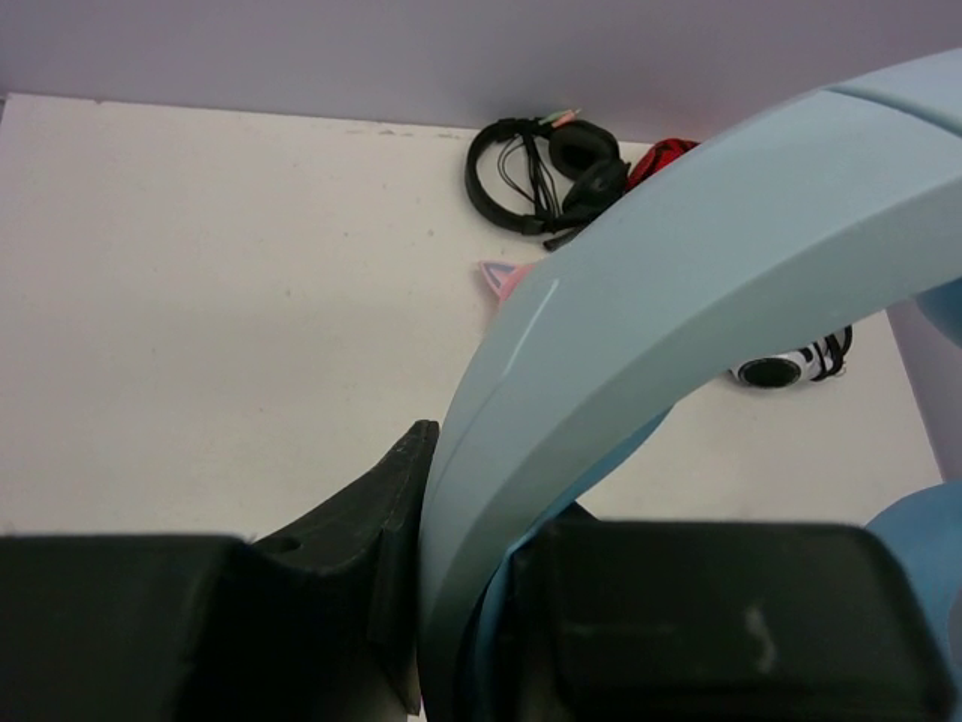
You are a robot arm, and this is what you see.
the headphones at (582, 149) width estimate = 19.6 cm
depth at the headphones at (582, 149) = 72.4 cm
